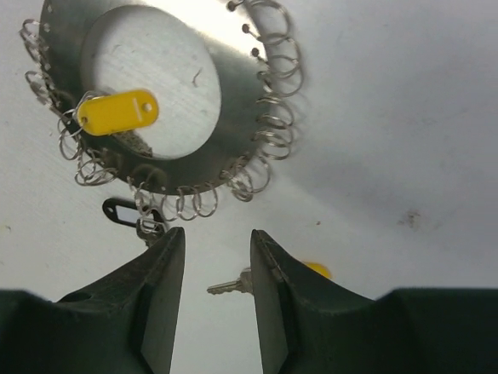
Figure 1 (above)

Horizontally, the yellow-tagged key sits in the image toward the left.
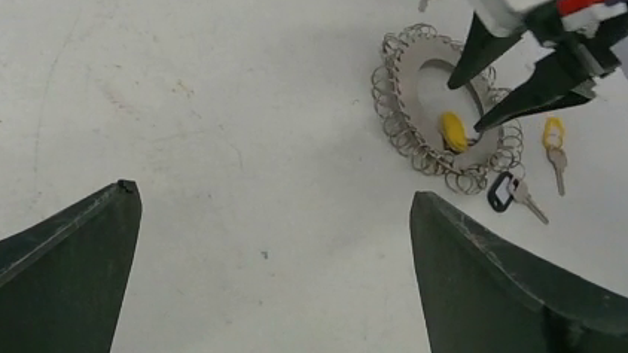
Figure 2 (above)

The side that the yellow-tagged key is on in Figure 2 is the right.
